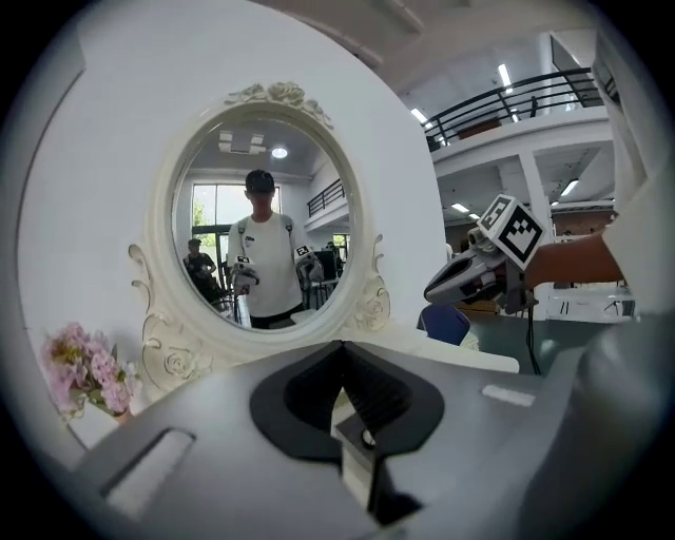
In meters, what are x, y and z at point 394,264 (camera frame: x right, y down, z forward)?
(0.210, -0.012, 0.577)

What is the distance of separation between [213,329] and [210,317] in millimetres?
23

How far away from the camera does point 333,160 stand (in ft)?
1.422

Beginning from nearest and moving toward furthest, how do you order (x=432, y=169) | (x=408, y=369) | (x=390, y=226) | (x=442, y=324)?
(x=408, y=369) → (x=390, y=226) → (x=442, y=324) → (x=432, y=169)

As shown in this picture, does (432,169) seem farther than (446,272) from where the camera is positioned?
Yes

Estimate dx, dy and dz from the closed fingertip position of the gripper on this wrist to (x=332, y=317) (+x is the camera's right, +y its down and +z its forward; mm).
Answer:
(-23, 73, 276)

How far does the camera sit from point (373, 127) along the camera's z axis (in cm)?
51.4

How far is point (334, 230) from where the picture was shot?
0.448 metres

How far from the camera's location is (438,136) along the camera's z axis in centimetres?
224.6

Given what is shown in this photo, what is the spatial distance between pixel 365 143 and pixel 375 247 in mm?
380

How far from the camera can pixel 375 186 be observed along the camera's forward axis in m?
0.509

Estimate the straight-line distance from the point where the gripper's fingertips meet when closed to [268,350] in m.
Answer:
0.279

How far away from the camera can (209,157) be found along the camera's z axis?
0.256 meters

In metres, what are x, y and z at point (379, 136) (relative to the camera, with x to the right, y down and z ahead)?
(0.164, -0.534, 0.532)

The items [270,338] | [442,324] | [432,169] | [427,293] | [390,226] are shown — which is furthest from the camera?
[432,169]

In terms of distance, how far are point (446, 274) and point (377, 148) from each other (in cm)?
55.0

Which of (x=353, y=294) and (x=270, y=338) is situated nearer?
(x=270, y=338)

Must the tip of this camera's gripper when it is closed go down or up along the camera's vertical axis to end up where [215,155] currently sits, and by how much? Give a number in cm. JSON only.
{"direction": "up", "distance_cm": 30.9}

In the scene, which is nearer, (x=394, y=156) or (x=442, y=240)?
(x=394, y=156)

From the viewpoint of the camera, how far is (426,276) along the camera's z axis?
748mm

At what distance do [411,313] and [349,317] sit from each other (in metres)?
0.391

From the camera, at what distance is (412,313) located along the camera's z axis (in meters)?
0.675

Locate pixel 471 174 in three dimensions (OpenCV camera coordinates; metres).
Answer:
(2.371, -1.658, 2.105)

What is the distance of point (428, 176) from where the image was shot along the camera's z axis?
813 mm

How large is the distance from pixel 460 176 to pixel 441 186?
602 millimetres

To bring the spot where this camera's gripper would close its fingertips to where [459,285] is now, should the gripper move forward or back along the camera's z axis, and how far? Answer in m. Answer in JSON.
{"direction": "forward", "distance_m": 0.082}

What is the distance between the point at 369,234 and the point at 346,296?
7.50 inches
